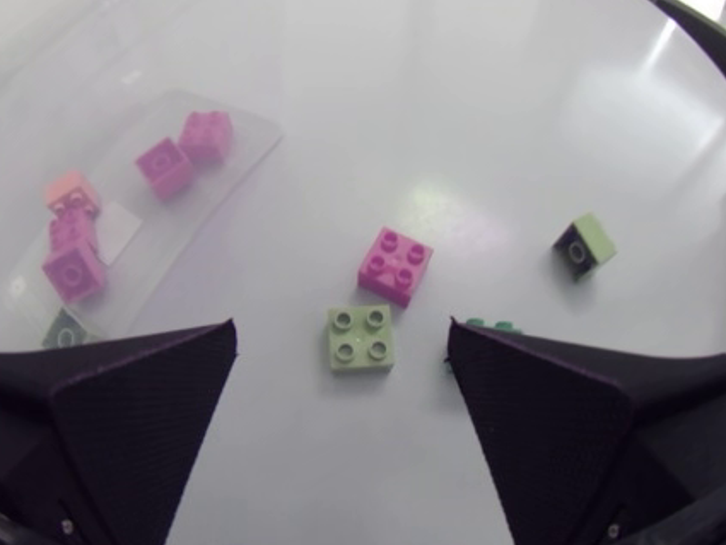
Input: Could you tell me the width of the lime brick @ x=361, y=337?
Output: 3.1cm.
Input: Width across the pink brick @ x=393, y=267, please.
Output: 3.1cm.
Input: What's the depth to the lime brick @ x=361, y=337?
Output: 18.7cm.
